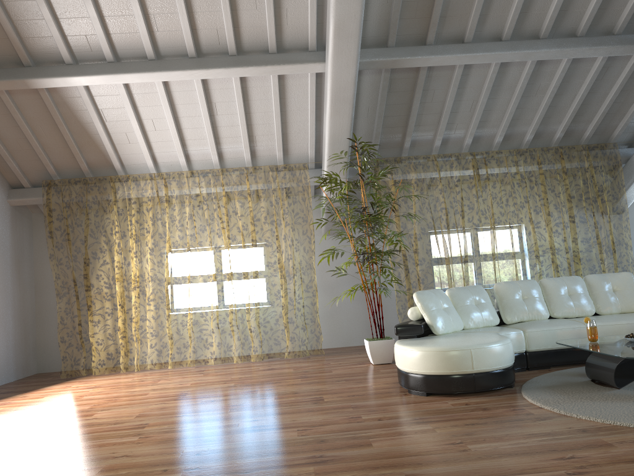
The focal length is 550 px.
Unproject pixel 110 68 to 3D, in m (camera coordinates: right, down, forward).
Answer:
(-2.16, -1.77, 5.73)

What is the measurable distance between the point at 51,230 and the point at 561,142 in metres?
22.3

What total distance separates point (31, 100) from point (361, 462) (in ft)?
18.3

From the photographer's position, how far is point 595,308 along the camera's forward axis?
5.45m

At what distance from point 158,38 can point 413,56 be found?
8.83 ft

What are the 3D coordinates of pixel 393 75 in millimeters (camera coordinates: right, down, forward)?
(892, -1896, 6404)

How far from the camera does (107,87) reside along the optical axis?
6.15m

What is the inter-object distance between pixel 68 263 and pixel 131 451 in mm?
14338

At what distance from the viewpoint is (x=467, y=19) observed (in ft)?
19.2

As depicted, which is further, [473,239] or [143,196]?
[143,196]

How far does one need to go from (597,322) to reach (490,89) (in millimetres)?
3095

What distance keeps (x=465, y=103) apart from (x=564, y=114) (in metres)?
1.45

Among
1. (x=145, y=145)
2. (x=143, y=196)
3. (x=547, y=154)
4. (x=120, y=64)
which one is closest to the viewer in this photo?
(x=120, y=64)

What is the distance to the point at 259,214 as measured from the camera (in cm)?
1462

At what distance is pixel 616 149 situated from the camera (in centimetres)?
1257

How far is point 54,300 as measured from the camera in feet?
25.9

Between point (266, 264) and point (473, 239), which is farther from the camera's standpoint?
point (266, 264)

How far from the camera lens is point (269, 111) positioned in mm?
6706

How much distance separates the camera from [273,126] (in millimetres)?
6940

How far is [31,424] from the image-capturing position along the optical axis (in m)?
4.30

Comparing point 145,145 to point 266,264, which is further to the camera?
point 266,264

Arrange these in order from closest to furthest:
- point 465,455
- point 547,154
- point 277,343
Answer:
1. point 465,455
2. point 547,154
3. point 277,343

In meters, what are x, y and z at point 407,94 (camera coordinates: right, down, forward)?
(1.10, -1.74, 6.68)
